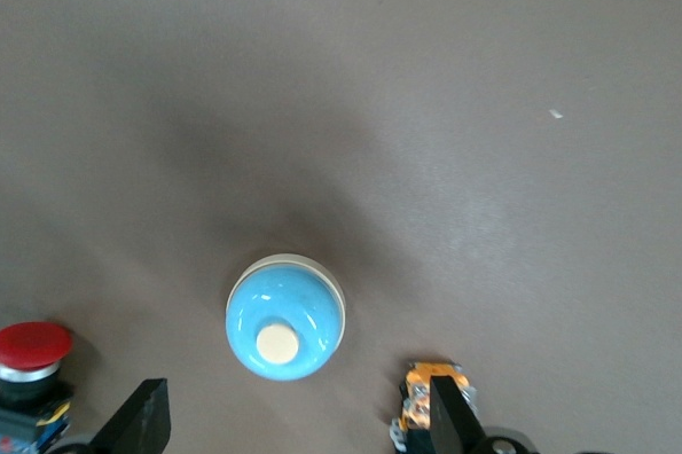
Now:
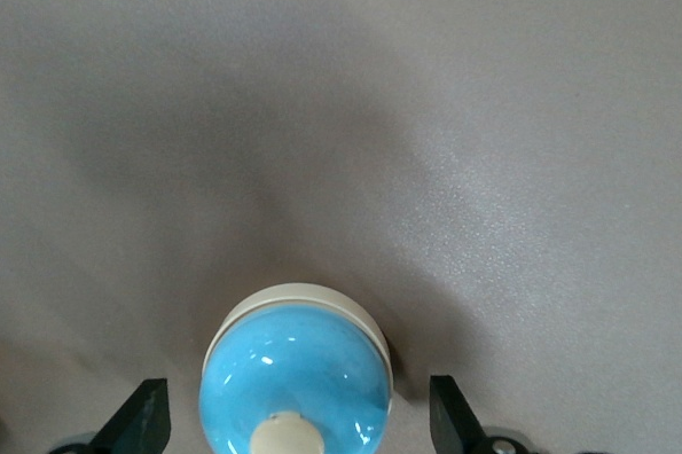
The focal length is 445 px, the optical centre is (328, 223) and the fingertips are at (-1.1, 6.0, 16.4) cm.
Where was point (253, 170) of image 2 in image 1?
[265, 172]
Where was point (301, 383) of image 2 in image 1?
[286, 308]
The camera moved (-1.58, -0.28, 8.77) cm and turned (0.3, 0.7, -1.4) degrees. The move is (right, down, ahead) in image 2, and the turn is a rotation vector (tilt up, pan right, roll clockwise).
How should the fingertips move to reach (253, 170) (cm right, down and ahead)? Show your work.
Match in image 1: (265, 172)
Lens distortion: small
Corrected for the turn = (265, 172) rotated by (-0.3, -0.7, 1.4) degrees = (261, 173)
Parallax in x = 261 - 253 = 8 px, too small to triangulate
Depth by eye ≈ 14.5 cm
Right of the camera = (x - centre x) · depth / focal length = (253 - 328) · 14.5 / 445 = -2.4 cm
Down from the camera = (y - centre y) · depth / focal length = (170 - 223) · 14.5 / 445 = -1.7 cm
From the fingertips = (right, down, depth) - fingertips = (-2.4, -1.7, 14.5) - (-1.1, 6.0, 16.4) = (-1.3, -7.7, -1.9) cm
Would closing now pinch that exact spot? no
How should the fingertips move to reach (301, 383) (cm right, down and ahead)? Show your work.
Match in image 1: (286, 308)
Lens distortion: small
Corrected for the turn = (286, 308) rotated by (-0.3, -0.7, 1.4) degrees = (278, 309)
Parallax in y = 309 - 383 = -74 px
Pixels from centre = 309 - 223 = 86 px
Depth = (focal length · move down - pixels from centre · move ahead) / parallax = (445 · (-0.28) - 86 · 8.77) / (-74) = (-124.6 - 754.22) / (-74) = -878.82 / (-74) = 11.9 cm
Right of the camera = (x - centre x) · depth / focal length = (301 - 328) · 11.9 / 445 = -0.7 cm
Down from the camera = (y - centre y) · depth / focal length = (383 - 223) · 11.9 / 445 = 4.3 cm
From the fingertips = (right, down, depth) - fingertips = (-0.7, 4.3, 11.9) - (-1.1, 6.0, 16.4) = (0.4, -1.7, -4.5) cm
Would closing now pinch that exact spot? no
